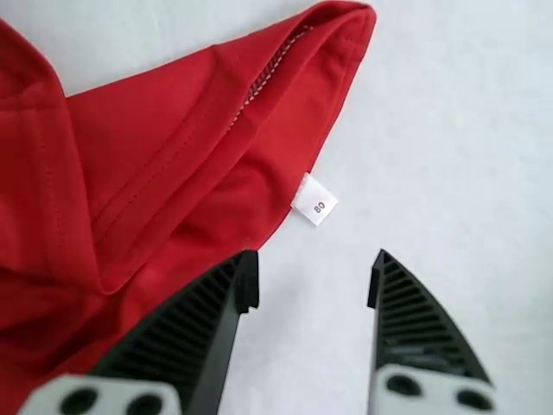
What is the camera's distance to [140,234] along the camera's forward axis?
153mm

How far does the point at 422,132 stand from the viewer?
154mm

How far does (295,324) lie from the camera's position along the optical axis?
173 mm

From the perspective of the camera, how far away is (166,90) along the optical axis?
14.8 cm

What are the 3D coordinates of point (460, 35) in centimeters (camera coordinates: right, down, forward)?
(6.8, -6.5, 14.6)

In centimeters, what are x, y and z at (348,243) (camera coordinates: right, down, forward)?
(3.0, 1.5, 16.5)

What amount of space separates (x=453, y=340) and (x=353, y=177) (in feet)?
0.275

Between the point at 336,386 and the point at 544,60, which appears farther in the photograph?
the point at 336,386

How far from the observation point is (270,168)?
15.4 centimetres

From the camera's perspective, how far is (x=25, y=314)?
6.88 inches

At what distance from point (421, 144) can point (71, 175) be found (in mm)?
135

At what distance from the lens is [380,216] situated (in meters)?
0.161

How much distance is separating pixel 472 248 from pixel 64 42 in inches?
7.32

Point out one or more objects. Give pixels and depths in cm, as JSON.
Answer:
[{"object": "bare white desk", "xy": [449, 129], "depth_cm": 15.3}, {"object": "red shirt", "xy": [156, 172], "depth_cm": 15.0}, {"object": "small white label", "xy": [314, 201], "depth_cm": 16.0}]

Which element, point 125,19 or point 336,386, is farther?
point 336,386

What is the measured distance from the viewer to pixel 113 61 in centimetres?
15.8

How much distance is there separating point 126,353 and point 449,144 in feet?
0.442
